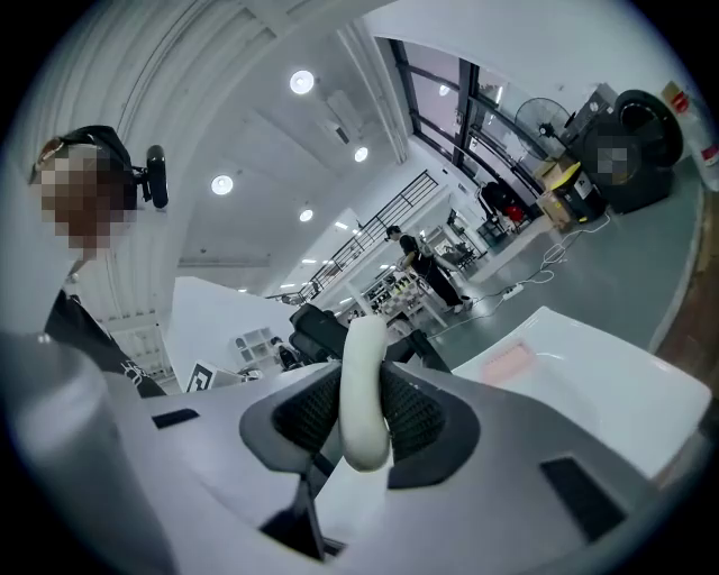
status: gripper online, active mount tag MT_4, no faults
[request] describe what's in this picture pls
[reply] A fisheye view from a gripper holding a pale elongated object over a white surface, in a big bright room with a railed upper level, a person standing in the background and another with a blurred face at the left.
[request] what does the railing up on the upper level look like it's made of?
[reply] It looks like dark painted metal.
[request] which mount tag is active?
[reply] MT_4
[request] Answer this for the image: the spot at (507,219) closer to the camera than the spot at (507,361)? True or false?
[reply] false
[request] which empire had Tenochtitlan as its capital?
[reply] The Aztec Empire
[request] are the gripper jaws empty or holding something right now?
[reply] They're closed on a pale, slightly curved, elongated object.
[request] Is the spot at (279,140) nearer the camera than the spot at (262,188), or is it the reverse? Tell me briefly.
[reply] Going with the spot at (279,140).
